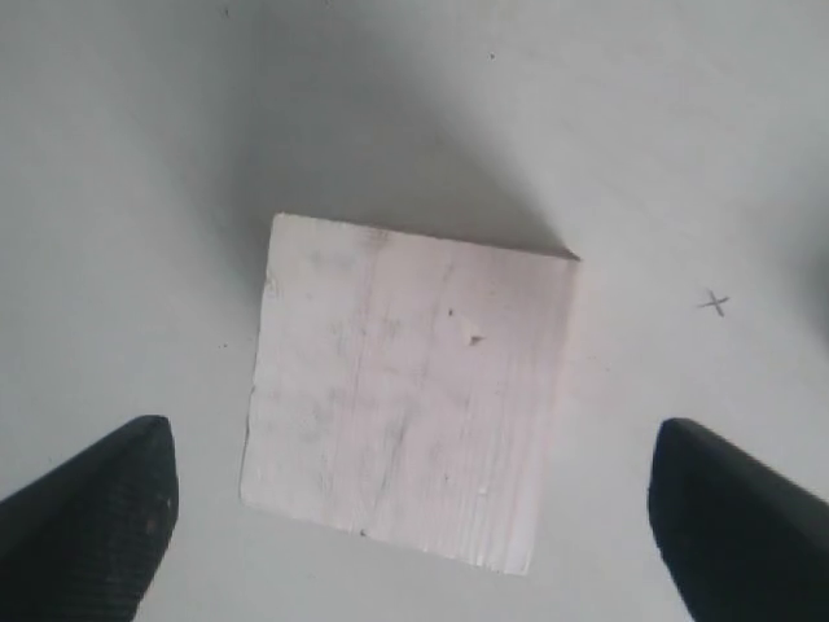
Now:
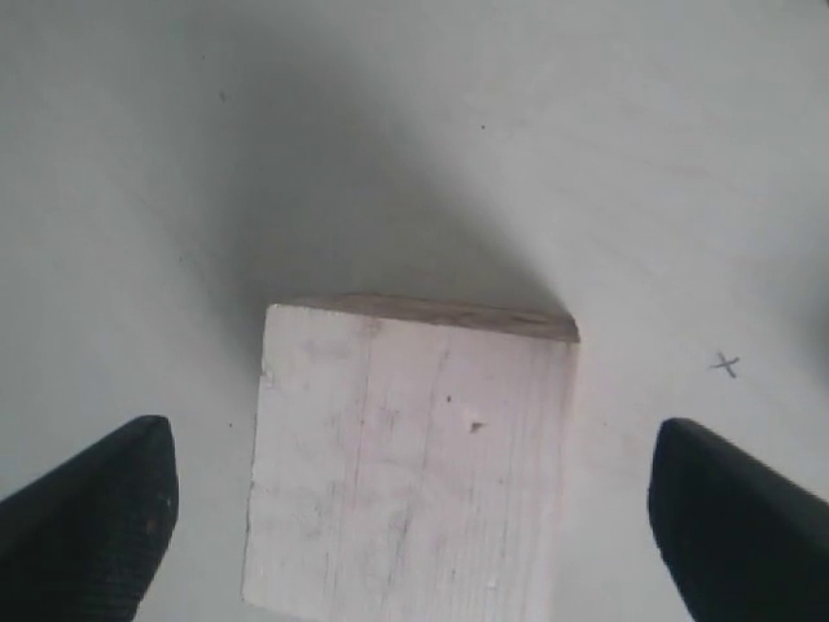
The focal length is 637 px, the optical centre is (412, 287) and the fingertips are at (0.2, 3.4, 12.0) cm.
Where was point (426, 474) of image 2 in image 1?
[425, 383]
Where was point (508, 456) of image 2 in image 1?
[507, 367]
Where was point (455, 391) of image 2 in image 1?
[457, 305]
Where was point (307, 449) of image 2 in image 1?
[310, 355]
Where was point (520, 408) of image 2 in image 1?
[518, 324]
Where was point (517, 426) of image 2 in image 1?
[515, 341]
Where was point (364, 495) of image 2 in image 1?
[363, 402]
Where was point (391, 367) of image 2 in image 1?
[396, 279]
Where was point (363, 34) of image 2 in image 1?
out of view
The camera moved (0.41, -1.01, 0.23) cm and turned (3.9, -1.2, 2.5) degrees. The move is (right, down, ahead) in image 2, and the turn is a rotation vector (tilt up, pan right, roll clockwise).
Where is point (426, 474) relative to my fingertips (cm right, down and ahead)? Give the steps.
Match in image 1: (425, 383)
Lens distortion: small
Without the rotation = (425, 383) rotated by (-3.9, 1.2, -2.5) degrees = (444, 427)
Shift in y = 427 - 474 = -47 px
Pixels from centre = 427 - 287 = 140 px
Depth = (focal length * move down - pixels from centre * move ahead) / shift = (637 * (-1.01) - 140 * 0.23) / (-47) = (-643.37 - 32.2) / (-47) = -675.57 / (-47) = 14.4 cm
Right of the camera = (x - centre x) * depth / focal length = (426 - 412) * 14.4 / 637 = 0.3 cm
Down from the camera = (y - centre y) * depth / focal length = (474 - 287) * 14.4 / 637 = 4.2 cm
Offset = (right, down, depth) - fingertips = (0.3, 4.2, 14.4) - (0.2, 3.4, 12.0) = (0.1, 0.8, 2.4) cm
Between the fingers? no
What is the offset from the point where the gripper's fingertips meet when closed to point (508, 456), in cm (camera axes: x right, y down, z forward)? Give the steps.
Match in image 1: (507, 367)
Lens distortion: small
Without the rotation = (507, 367) rotated by (-3.9, 1.2, -2.5) degrees = (526, 407)
Shift in y = 407 - 456 = -49 px
Pixels from centre = 407 - 287 = 120 px
Depth = (focal length * move down - pixels from centre * move ahead) / shift = (637 * (-1.01) - 120 * 0.23) / (-49) = (-643.37 - 27.6) / (-49) = -670.97 / (-49) = 13.7 cm
Right of the camera = (x - centre x) * depth / focal length = (508 - 412) * 13.7 / 637 = 2.1 cm
Down from the camera = (y - centre y) * depth / focal length = (456 - 287) * 13.7 / 637 = 3.6 cm
Offset = (right, down, depth) - fingertips = (2.1, 3.6, 13.7) - (0.2, 3.4, 12.0) = (1.9, 0.2, 1.7) cm
Between the fingers? maybe
